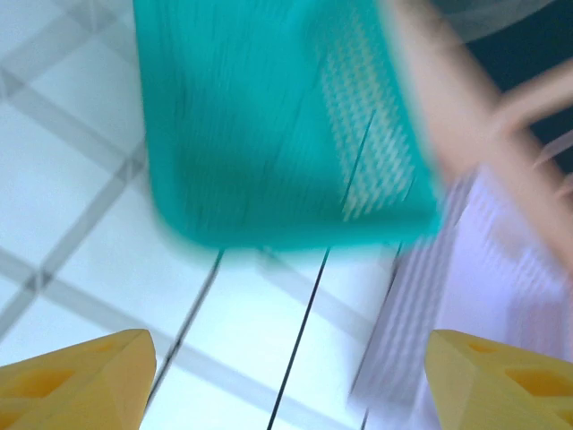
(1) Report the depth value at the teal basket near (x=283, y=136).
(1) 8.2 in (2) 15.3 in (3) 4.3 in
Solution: 2
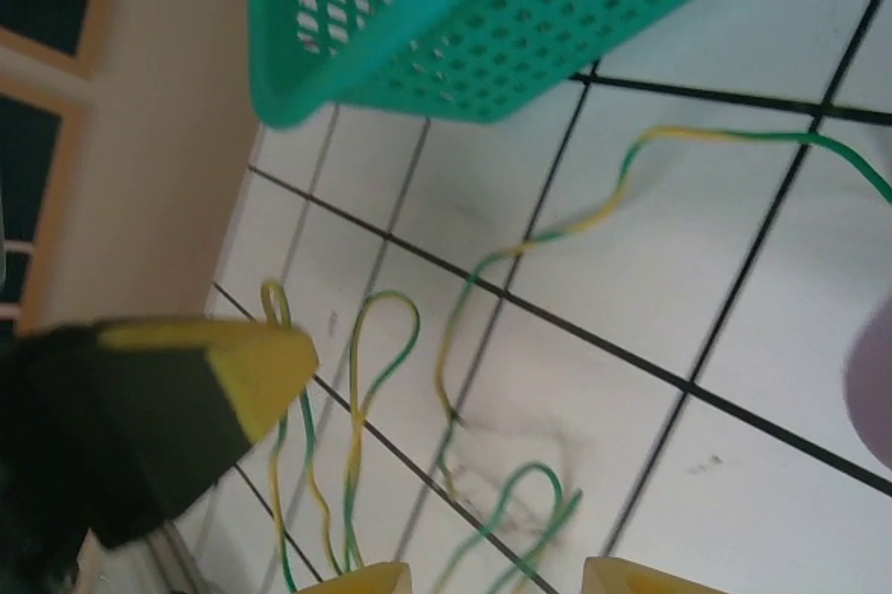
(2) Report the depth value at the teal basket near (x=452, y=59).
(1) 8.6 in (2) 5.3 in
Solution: 1
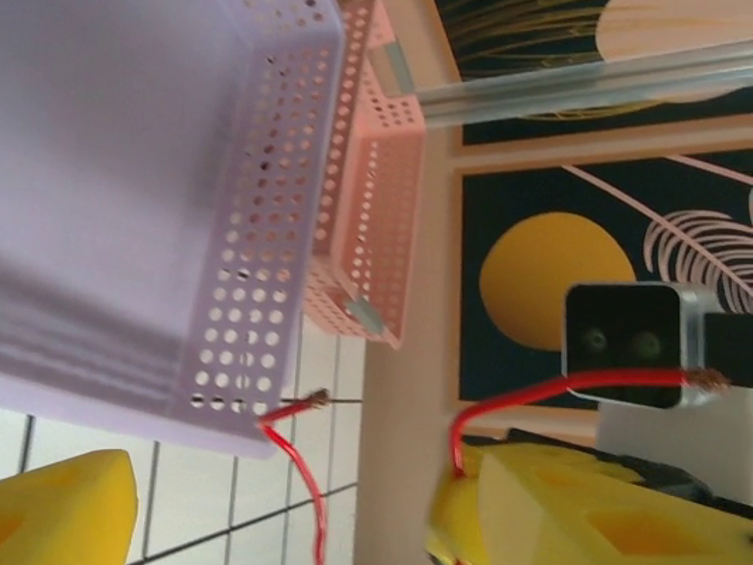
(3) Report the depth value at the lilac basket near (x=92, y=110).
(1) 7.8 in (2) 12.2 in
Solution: 2
